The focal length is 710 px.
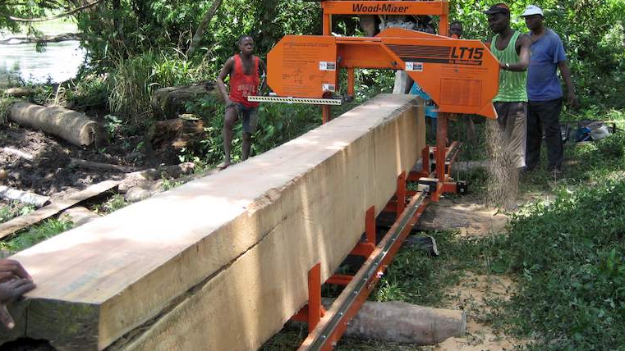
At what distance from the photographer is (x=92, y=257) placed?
231 centimetres

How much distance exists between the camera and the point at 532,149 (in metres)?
7.69

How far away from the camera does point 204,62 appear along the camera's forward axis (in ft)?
39.8

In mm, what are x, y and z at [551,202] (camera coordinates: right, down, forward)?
(2082, 232, 6158)

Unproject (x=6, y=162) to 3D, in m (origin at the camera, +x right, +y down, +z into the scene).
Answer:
(-4.27, -0.18, 9.84)

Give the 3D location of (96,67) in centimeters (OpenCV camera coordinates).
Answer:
(-410, -205, 1336)

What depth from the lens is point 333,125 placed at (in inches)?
198

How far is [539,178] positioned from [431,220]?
1716 mm

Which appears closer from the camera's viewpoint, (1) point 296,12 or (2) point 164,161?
(2) point 164,161

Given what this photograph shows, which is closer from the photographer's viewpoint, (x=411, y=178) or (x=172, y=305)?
(x=172, y=305)

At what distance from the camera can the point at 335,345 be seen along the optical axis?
3.97 metres

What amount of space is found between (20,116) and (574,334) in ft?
33.3

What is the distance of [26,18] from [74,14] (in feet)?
3.16

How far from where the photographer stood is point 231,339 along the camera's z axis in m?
2.72

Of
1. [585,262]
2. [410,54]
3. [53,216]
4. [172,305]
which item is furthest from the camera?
[53,216]

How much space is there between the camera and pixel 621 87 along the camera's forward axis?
35.7ft

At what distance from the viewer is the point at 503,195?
6.56 m

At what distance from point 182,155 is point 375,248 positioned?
18.4 ft

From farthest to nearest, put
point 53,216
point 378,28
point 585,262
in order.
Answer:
point 378,28
point 53,216
point 585,262

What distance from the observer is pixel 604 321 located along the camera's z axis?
3.80 metres

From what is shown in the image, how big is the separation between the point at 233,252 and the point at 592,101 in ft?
29.7

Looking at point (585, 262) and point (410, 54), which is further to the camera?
point (410, 54)

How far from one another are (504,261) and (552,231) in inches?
15.9
